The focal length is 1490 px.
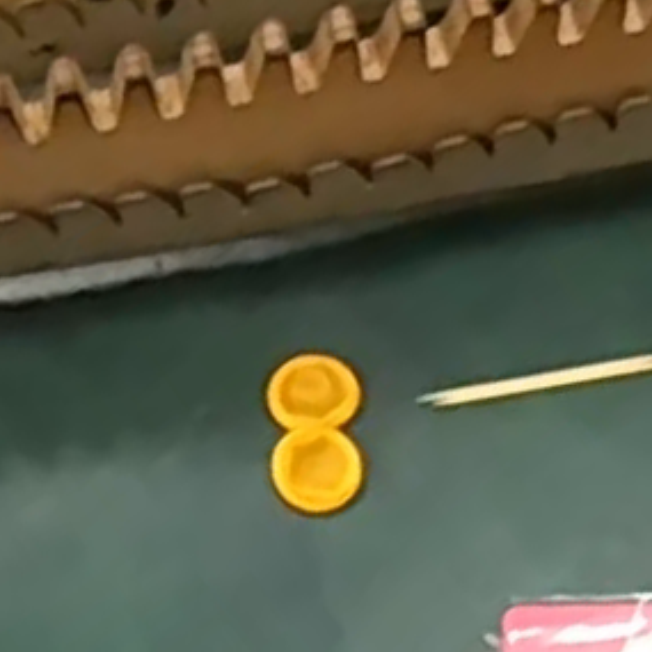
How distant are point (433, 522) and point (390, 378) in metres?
0.038

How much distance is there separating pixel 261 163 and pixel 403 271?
6.0cm

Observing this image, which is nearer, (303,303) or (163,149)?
(163,149)

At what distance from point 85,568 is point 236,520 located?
0.120 feet

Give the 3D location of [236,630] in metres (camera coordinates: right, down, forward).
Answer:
(-0.020, 0.069, 0.334)

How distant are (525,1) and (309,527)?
0.125 m

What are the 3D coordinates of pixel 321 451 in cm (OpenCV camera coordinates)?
(-0.1, 2.9, 34.8)

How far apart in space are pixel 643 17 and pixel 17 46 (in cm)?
14.7

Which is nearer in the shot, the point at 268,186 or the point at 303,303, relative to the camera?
the point at 268,186

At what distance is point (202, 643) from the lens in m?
0.334

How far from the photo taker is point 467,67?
0.323 meters

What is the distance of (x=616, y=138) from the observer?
34.9 cm

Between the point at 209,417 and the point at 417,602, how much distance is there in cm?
6.9

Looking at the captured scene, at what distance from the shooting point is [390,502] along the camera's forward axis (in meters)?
0.345

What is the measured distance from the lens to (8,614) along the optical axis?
339 millimetres

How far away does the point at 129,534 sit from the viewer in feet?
1.143

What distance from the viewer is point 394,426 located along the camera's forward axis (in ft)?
1.163

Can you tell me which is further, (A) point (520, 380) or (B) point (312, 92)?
(A) point (520, 380)

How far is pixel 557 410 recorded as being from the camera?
13.98 inches

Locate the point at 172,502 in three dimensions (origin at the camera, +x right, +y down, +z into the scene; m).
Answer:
(-0.036, 0.042, 0.351)

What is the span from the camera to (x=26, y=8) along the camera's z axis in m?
0.362
